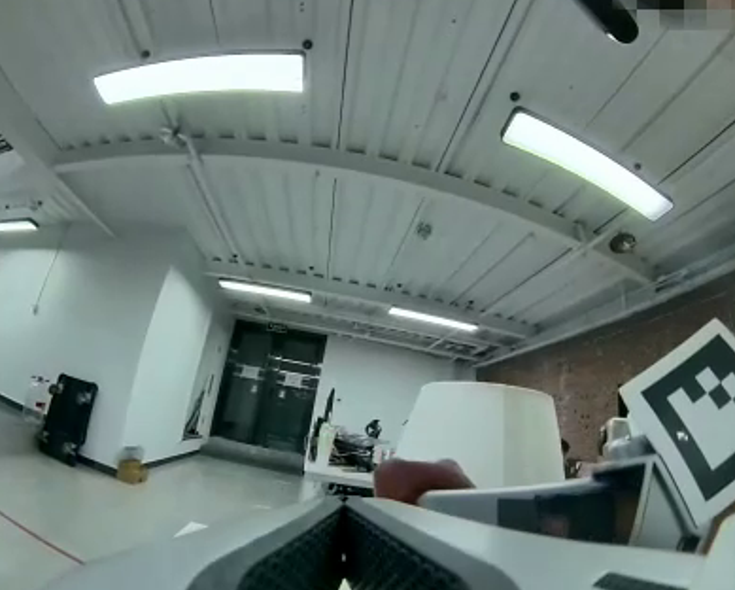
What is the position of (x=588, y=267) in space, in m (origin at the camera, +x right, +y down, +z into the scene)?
(2.287, -0.381, 2.678)

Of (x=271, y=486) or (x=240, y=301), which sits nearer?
(x=271, y=486)

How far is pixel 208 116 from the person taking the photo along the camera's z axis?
177.4 cm

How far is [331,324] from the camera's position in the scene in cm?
455.6

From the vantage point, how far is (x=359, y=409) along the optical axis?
4.206 metres

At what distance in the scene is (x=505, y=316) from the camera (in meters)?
4.023

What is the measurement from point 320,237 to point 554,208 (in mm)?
2179

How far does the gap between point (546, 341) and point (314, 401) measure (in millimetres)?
3563

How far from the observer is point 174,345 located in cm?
294.0

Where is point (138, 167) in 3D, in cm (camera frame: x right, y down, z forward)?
(-200.0, -127.7, 212.4)

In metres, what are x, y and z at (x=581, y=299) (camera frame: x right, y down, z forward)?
(2.647, -0.054, 3.207)

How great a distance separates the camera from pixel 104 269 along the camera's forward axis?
100.88 inches

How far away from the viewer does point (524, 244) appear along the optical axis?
2.659 meters

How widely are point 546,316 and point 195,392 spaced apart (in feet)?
17.664

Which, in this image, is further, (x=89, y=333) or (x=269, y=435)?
(x=269, y=435)

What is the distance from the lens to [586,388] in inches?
112.98

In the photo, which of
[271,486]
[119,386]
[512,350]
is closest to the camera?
[119,386]

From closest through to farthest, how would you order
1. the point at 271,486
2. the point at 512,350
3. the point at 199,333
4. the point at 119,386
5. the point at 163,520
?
the point at 163,520, the point at 119,386, the point at 271,486, the point at 199,333, the point at 512,350

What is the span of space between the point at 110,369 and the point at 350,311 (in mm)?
3259

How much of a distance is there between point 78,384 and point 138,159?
2.235 meters

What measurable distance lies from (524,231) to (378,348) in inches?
114.70

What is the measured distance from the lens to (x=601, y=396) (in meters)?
2.626
